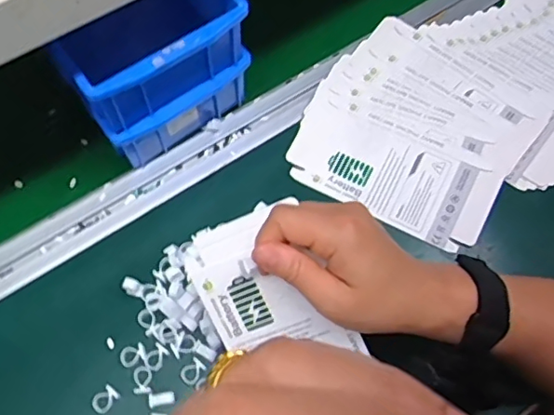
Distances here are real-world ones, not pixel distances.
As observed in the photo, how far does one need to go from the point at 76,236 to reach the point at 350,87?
0.272 m

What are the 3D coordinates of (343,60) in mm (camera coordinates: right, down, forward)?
(61, -137, 521)

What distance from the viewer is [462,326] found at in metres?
0.349

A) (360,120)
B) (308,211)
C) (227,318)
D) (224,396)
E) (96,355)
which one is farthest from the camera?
(360,120)

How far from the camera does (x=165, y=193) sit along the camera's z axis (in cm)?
48.3

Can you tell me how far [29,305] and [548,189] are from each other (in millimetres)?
443

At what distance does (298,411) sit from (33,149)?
19.84 inches

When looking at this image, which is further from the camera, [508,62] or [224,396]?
[508,62]

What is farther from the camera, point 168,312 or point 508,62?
point 508,62

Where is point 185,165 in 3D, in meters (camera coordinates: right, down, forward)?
(-0.081, -0.038, 0.498)

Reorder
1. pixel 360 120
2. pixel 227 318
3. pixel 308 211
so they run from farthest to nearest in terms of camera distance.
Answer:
pixel 360 120, pixel 227 318, pixel 308 211

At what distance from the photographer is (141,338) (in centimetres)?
42.1

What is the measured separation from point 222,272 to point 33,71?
0.279 meters

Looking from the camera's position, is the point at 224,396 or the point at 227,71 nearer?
the point at 224,396

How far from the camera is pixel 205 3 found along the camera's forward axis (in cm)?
44.3

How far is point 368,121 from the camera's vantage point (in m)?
0.496

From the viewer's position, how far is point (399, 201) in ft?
1.559

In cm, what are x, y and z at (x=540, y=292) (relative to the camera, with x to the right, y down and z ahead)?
(17.5, 5.6, 37.5)

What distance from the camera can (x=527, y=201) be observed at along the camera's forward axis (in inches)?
19.20

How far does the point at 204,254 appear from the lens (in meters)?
0.370

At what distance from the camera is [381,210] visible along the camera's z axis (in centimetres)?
47.4

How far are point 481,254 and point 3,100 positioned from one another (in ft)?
1.451

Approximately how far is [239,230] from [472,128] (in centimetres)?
24.6
